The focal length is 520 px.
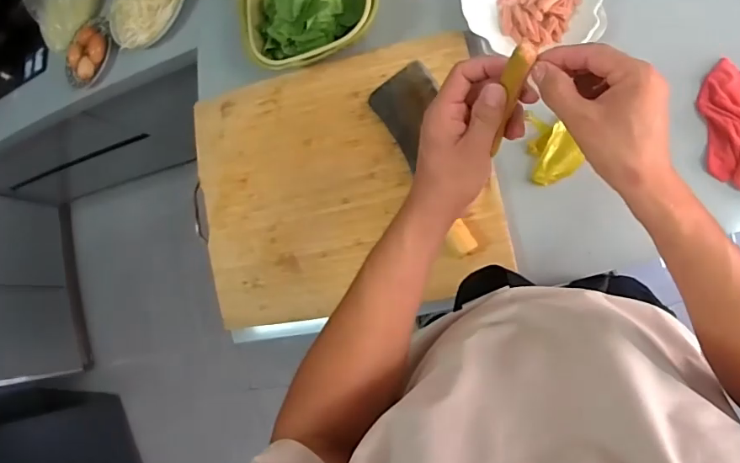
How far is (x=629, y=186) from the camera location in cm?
32.2

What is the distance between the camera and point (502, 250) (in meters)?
0.645

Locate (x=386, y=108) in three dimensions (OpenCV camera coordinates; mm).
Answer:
(21, -166, 691)

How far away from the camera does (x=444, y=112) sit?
39.6cm

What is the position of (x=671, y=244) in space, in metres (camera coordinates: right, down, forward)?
(0.214, 0.016, 0.329)

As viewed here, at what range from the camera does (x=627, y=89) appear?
307 mm

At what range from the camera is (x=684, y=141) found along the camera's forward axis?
0.597 meters

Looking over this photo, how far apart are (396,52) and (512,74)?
0.382m

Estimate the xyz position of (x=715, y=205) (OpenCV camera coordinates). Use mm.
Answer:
(454, -21, 578)

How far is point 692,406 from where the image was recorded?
0.995 feet

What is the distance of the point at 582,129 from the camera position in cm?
32.8

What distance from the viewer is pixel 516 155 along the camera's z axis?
656mm

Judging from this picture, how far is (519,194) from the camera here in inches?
25.77

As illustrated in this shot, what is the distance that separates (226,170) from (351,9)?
300 mm
